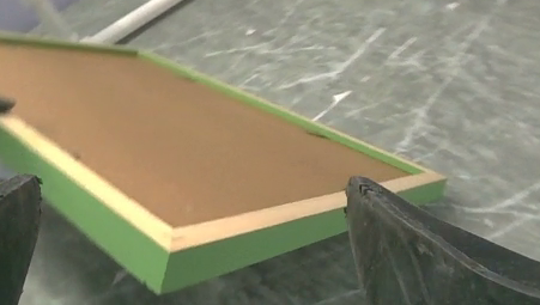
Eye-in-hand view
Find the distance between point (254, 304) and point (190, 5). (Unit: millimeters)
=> Approximately 478 mm.
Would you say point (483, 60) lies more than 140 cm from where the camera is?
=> No.
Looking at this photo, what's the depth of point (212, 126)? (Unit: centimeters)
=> Approximately 42.7 cm.
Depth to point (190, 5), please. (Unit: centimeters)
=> Approximately 76.5 cm.
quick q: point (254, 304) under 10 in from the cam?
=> No.
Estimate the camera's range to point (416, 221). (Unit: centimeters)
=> Approximately 11.1 cm.
